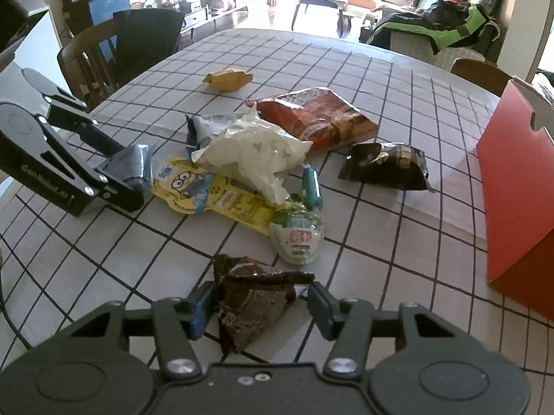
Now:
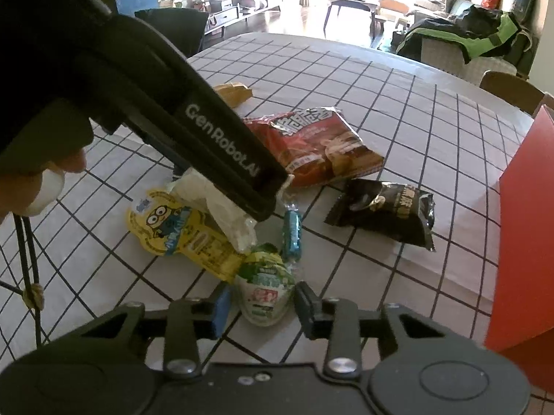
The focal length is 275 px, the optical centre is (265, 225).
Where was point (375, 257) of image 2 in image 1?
[383, 205]
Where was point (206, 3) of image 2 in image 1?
[175, 6]
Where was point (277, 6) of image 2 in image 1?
[244, 6]
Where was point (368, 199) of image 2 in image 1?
[372, 156]
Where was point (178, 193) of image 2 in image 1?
[206, 158]
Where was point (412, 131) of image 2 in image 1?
[396, 108]
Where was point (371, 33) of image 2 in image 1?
[338, 29]
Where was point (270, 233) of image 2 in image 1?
[290, 190]
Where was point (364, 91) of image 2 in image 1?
[350, 76]
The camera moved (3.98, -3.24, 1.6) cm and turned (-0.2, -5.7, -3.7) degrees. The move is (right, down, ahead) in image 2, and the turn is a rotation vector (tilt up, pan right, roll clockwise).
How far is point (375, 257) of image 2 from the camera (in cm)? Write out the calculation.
Match in image 1: (383, 205)
Lens distortion: too large to triangulate
Estimated depth ≈ 18.2 cm
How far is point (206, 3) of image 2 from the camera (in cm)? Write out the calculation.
Match in image 1: (175, 6)
Lens distortion: too large to triangulate
Estimated depth ≈ 209.0 cm
